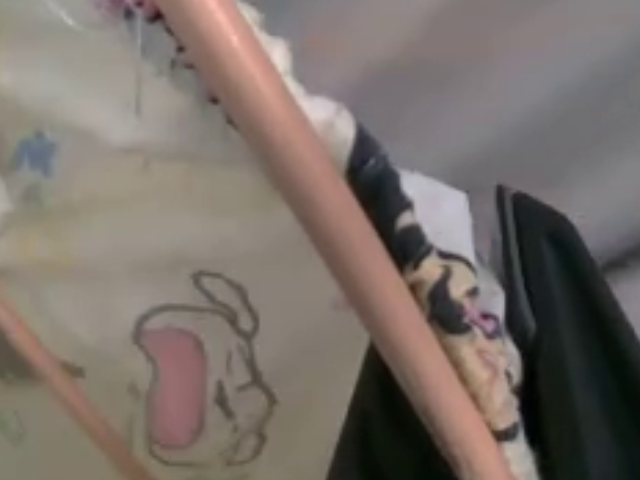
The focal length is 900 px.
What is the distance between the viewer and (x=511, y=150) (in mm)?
1223

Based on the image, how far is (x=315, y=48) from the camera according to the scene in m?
1.324

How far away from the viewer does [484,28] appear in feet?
3.815

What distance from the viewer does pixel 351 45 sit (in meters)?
1.290

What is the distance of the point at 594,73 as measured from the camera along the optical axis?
1.107m
